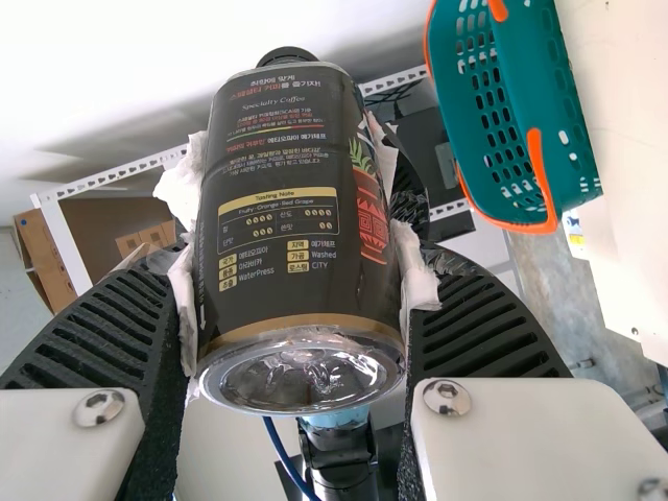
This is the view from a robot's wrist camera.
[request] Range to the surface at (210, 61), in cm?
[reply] Looking through the camera, the surface at (210, 61) is about 82.8 cm away.
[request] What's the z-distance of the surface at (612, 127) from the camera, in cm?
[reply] The surface at (612, 127) has a depth from the camera of 41.5 cm.
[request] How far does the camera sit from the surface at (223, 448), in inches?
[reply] Looking through the camera, the surface at (223, 448) is about 101.4 in away.
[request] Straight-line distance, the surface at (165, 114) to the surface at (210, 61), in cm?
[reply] Measured point to point, the surface at (165, 114) and the surface at (210, 61) are 28.4 cm apart.
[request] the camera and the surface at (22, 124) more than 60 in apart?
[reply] No.
